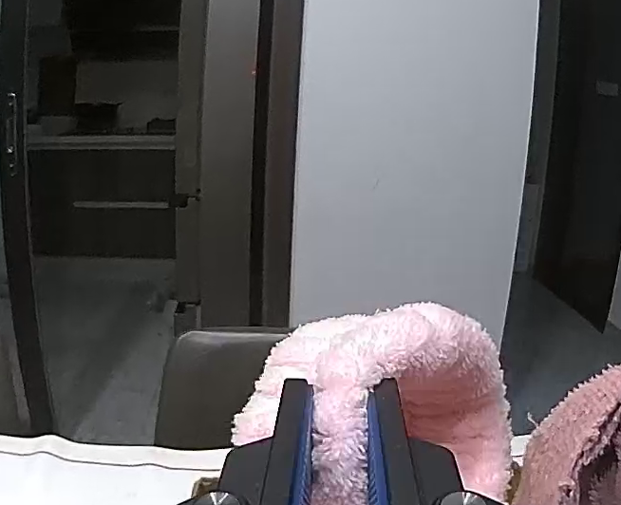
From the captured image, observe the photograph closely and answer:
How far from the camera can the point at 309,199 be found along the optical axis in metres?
1.381

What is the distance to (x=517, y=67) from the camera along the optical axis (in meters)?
1.317

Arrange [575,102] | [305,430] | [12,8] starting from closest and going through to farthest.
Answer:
[305,430] < [12,8] < [575,102]

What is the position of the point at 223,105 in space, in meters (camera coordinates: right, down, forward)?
(-0.227, -0.379, 1.471)

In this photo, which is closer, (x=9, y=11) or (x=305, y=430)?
(x=305, y=430)

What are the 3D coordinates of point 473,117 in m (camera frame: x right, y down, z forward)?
(0.391, -0.327, 1.347)

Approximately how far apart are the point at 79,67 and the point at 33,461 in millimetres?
3219

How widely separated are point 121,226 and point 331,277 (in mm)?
2134

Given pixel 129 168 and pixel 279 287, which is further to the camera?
pixel 129 168

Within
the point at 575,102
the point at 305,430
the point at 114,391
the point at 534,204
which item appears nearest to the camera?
the point at 305,430

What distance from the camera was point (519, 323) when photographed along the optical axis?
9.297 feet

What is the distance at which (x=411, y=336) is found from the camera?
0.434ft

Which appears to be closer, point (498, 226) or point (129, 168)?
point (498, 226)

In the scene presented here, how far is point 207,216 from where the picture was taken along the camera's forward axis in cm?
158.7

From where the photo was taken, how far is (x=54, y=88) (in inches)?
129.84

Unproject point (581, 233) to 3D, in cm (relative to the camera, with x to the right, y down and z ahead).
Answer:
(149.9, -10.7, 299.3)

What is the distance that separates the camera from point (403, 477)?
3.38 inches

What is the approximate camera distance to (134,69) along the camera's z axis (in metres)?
3.277

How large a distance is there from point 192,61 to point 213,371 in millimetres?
1081

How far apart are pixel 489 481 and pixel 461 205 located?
133.4 centimetres

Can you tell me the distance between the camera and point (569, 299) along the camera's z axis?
3.118m

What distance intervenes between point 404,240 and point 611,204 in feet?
5.977

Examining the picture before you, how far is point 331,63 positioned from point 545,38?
2.535 meters
